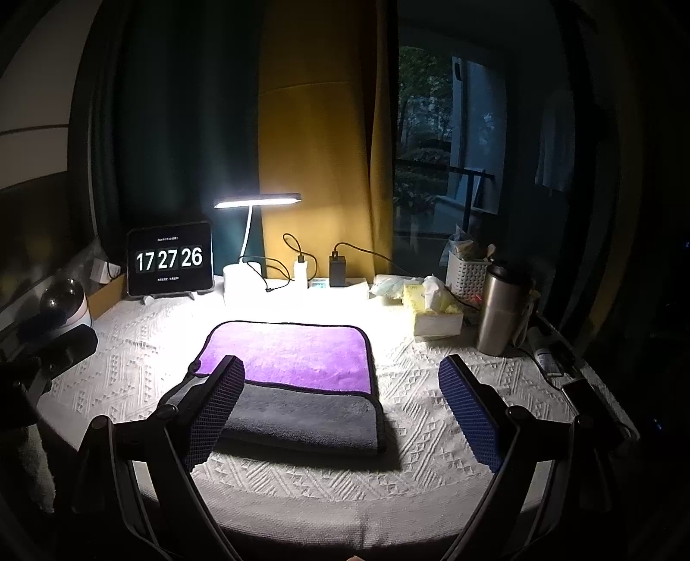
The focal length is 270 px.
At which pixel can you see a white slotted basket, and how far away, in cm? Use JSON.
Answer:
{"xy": [466, 276], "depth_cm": 57.1}

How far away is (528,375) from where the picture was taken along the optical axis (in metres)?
0.362

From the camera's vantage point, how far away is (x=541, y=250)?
1513 millimetres

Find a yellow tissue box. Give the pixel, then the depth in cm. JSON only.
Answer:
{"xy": [433, 316], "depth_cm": 44.2}

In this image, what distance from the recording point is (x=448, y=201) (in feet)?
7.979

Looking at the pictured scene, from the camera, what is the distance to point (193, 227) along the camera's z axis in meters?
0.604

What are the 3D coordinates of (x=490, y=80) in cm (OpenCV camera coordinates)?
(134.1, -181.0, 159.5)

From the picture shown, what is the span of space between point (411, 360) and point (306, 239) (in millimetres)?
376

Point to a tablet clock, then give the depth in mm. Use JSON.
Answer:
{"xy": [169, 259], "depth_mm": 577}

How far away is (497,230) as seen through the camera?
79.43 inches

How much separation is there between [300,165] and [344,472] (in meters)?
0.571

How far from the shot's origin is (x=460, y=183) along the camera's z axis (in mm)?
2177

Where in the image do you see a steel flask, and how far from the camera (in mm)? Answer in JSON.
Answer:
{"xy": [500, 313], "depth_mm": 391}

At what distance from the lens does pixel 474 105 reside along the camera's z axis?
74.69 inches

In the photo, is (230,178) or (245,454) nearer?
(245,454)

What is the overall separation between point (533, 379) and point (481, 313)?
160 millimetres

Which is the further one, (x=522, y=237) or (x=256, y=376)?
(x=522, y=237)

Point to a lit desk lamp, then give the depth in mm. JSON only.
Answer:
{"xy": [258, 200], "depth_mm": 424}

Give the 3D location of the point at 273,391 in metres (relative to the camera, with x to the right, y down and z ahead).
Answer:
(-0.096, 0.155, 0.346)

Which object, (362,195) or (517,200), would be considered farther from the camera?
(517,200)

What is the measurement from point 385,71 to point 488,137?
6.993ft

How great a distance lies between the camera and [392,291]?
23.14 inches
